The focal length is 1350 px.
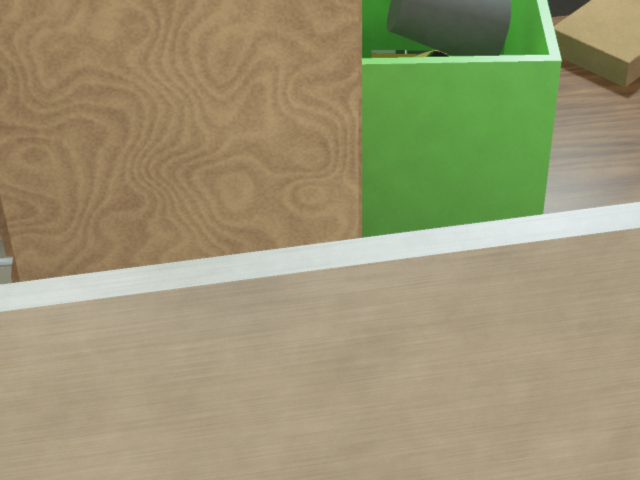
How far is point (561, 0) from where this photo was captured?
1.94 m

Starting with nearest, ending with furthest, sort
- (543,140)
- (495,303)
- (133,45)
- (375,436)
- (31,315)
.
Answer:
(31,315), (495,303), (375,436), (133,45), (543,140)

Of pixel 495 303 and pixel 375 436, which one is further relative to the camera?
pixel 375 436

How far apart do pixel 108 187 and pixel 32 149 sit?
0.202 feet

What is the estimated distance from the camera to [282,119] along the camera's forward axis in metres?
0.94

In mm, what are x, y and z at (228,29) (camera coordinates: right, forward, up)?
(-60, 885, 138)

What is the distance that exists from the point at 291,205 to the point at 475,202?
0.42 m

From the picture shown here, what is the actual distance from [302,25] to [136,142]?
14.7cm

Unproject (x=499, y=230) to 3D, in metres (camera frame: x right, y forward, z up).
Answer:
(0.096, 0.719, 0.005)

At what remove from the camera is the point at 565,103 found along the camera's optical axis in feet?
5.17

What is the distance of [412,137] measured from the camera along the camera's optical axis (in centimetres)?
131.8

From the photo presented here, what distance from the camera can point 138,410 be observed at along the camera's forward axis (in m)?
0.75

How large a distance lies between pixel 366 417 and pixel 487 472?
0.10 meters

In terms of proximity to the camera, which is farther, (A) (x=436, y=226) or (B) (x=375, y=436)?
(A) (x=436, y=226)

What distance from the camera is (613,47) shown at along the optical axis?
1598 mm

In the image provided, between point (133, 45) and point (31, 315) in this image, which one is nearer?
point (31, 315)

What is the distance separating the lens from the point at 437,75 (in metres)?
1.27

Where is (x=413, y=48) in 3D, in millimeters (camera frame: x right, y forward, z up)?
(111, 1595, 227)

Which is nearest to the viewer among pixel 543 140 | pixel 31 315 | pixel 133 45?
pixel 31 315

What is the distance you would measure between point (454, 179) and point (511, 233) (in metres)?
0.64

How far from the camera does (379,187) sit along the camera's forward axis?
1.36 meters

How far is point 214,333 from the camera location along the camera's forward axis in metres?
0.72

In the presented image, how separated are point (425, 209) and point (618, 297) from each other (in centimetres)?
63.4
